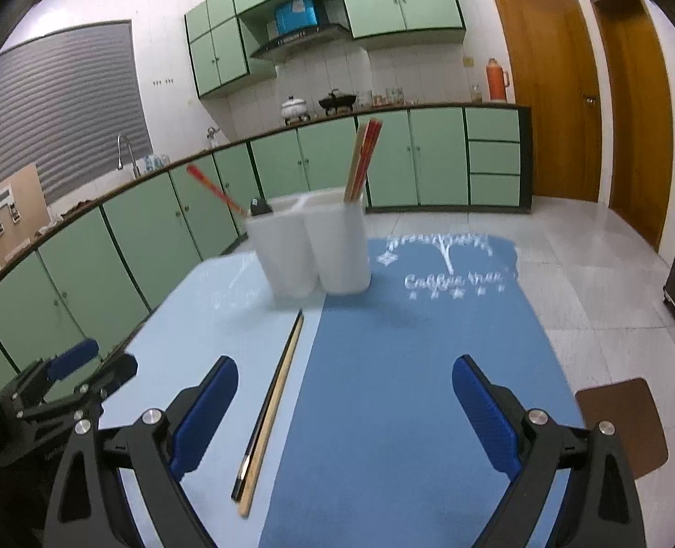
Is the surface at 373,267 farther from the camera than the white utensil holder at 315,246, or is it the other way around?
The surface at 373,267

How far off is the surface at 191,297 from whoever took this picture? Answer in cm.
Approximately 44.1 cm

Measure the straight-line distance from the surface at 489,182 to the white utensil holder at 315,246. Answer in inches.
Approximately 69.6 in

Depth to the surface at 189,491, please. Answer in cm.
Approximately 15.7 cm

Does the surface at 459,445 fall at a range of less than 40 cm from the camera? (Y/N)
Y

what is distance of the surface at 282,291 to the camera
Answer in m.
Approximately 0.380 m

